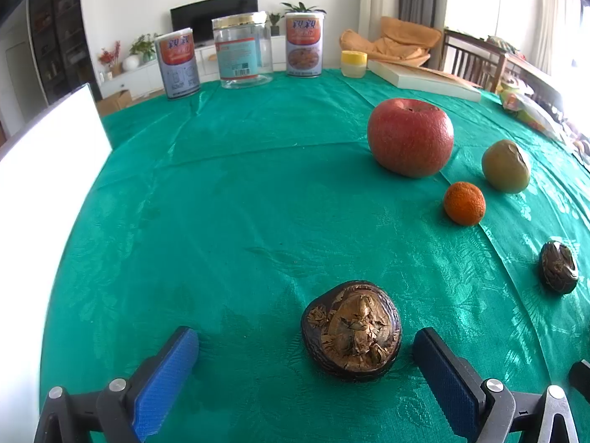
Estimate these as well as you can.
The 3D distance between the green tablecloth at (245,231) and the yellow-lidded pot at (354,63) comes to 39.1 centimeters.
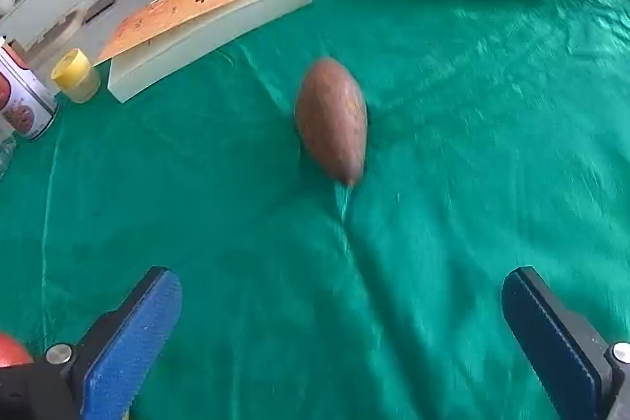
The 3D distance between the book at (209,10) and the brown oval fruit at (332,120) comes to 19.0 centimeters.
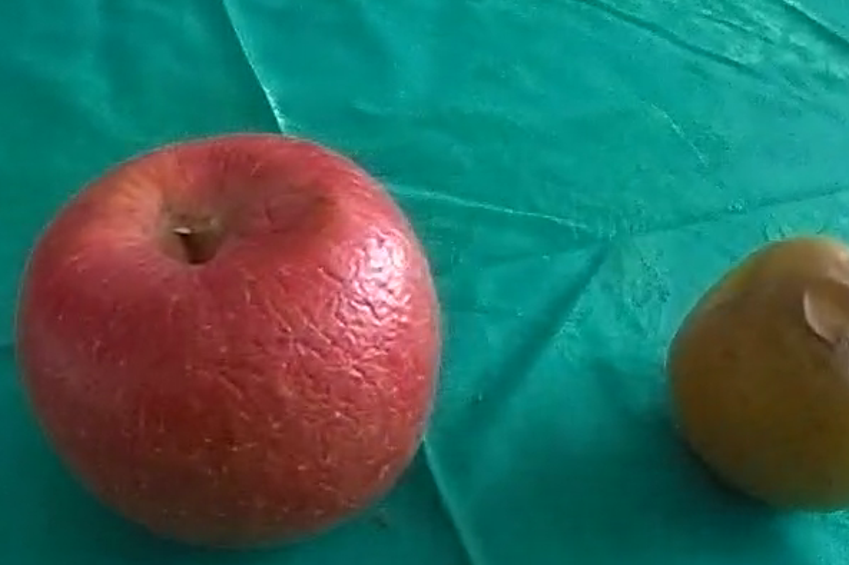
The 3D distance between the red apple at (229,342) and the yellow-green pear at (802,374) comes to 8.8 centimeters.
